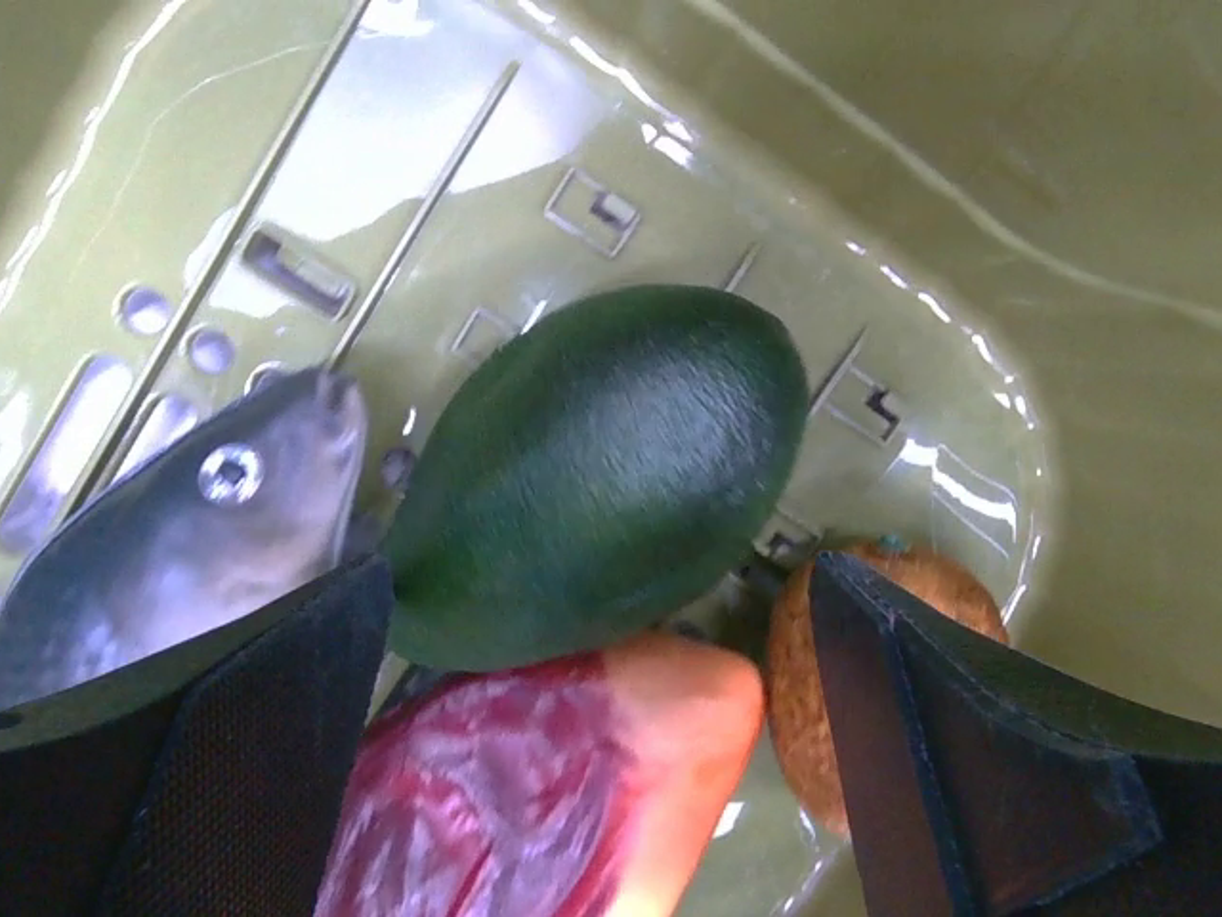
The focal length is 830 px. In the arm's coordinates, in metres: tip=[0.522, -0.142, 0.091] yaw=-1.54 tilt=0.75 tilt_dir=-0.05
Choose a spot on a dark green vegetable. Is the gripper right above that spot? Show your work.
Dark green vegetable: pixel (600, 476)
Going straight down, the gripper lands at: (599, 571)
Offset right in the image ≈ 0.001 m
Offset up in the image ≈ 0.019 m
Image right, in the arm's axes = (cos(yaw), sin(yaw)) = (cos(-1.54), sin(-1.54)) = (0.031, -1.000)
Image up, in the arm's axes = (-sin(yaw), cos(yaw)) = (1.000, 0.031)
Move = offset right · image right + offset up · image up = 0.001 · (0.031, -1.000) + 0.019 · (1.000, 0.031) = (0.019, 0.000) m
Goal = tip + move = (0.522, -0.142) + (0.019, 0.000) = (0.541, -0.142) m
Distance to move = √(0.019² + 0.000²) = 0.019 m
Lined up (within 0.02 m)? 0.019 < 0.02, so yes
